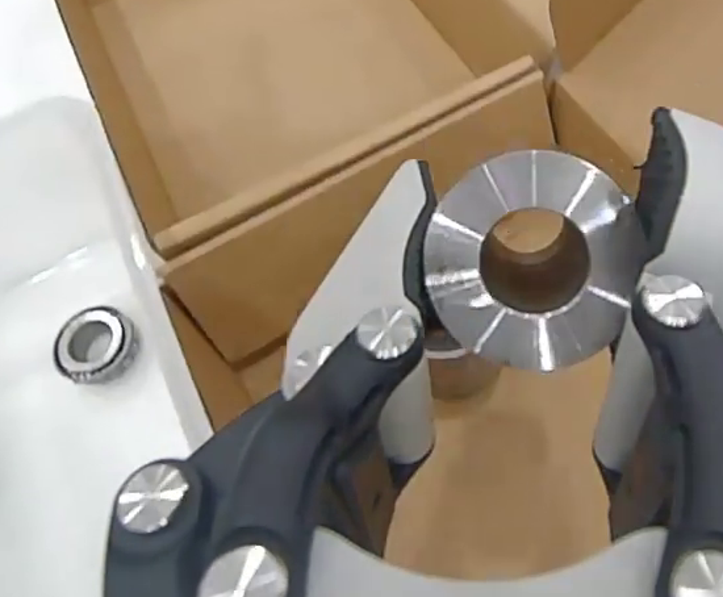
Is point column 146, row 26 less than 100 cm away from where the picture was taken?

Yes

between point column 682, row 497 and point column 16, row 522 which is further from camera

point column 16, row 522

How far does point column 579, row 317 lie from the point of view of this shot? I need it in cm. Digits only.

10.6

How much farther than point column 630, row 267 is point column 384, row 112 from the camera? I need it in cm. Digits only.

28.2

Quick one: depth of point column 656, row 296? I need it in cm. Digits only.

8.2

